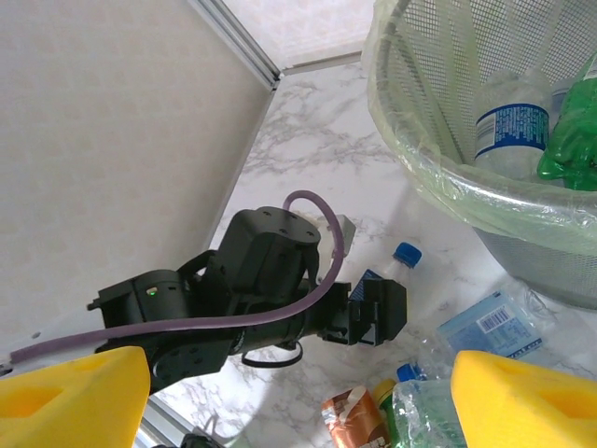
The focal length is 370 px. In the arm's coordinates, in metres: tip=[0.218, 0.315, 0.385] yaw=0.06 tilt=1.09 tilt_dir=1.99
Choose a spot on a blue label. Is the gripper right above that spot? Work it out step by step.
Blue label: at (513, 125)
Going straight down, the gripper lands at: (513, 430)
Error right in the image ≈ 0.080 m
Error up in the image ≈ 0.216 m
Image right, in the arm's axes = (cos(yaw), sin(yaw)) = (cos(0.06), sin(0.06)) = (0.998, 0.060)
Image up, in the arm's axes = (-sin(yaw), cos(yaw)) = (-0.060, 0.998)
Move = error right · image right + error up · image up = 0.080 · (0.998, 0.060) + 0.216 · (-0.060, 0.998) = (0.067, 0.220) m
Goal = tip + move = (0.218, 0.315) + (0.067, 0.220) = (0.285, 0.535) m
Length of the move = √(0.067² + 0.220²) = 0.230 m
Lined up (within 0.02 m)? 0.230 ≥ 0.02, so no
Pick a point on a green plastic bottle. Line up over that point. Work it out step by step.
Green plastic bottle: at (569, 159)
Going straight down, the gripper lands at: (513, 430)
Error right in the image ≈ 0.104 m
Error up in the image ≈ 0.164 m
Image right, in the arm's axes = (cos(yaw), sin(yaw)) = (cos(0.06), sin(0.06)) = (0.998, 0.060)
Image up, in the arm's axes = (-sin(yaw), cos(yaw)) = (-0.060, 0.998)
Move = error right · image right + error up · image up = 0.104 · (0.998, 0.060) + 0.164 · (-0.060, 0.998) = (0.094, 0.170) m
Goal = tip + move = (0.218, 0.315) + (0.094, 0.170) = (0.312, 0.485) m
Length of the move = √(0.094² + 0.170²) = 0.194 m
Lined up already (within 0.02 m)? 0.194 ≥ 0.02, so no
